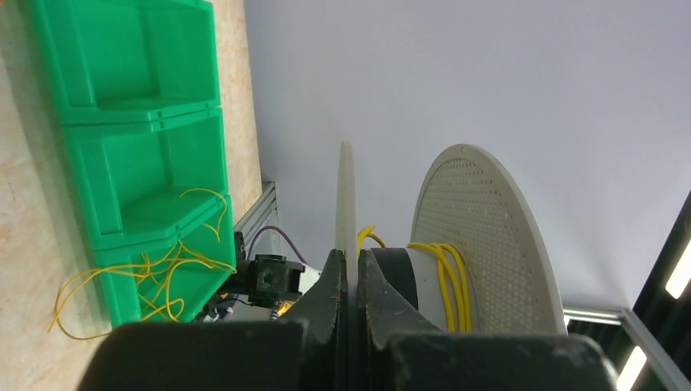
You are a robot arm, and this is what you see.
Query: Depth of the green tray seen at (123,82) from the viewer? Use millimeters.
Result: 391
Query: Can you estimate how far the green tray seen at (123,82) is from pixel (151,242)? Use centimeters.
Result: 18.4
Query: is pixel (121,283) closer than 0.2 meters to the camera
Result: no
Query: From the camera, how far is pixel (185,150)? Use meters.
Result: 0.469
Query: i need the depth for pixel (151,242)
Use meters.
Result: 0.361
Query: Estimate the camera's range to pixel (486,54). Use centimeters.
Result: 70.3
